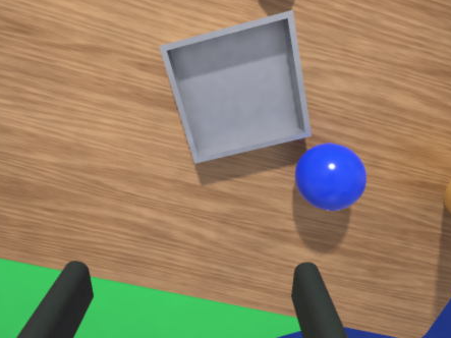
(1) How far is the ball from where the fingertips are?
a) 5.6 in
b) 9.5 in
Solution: a
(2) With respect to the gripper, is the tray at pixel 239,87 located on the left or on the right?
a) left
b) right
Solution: b
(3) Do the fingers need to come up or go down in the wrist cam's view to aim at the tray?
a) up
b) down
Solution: a
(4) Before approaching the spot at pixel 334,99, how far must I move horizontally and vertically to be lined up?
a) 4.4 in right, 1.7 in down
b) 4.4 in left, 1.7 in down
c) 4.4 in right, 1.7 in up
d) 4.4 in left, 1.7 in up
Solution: c
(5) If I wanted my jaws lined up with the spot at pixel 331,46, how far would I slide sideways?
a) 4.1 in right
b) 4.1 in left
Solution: a
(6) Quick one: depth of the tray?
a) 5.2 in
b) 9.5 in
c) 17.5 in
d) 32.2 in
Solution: b
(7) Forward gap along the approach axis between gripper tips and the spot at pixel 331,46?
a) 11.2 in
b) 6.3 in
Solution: b
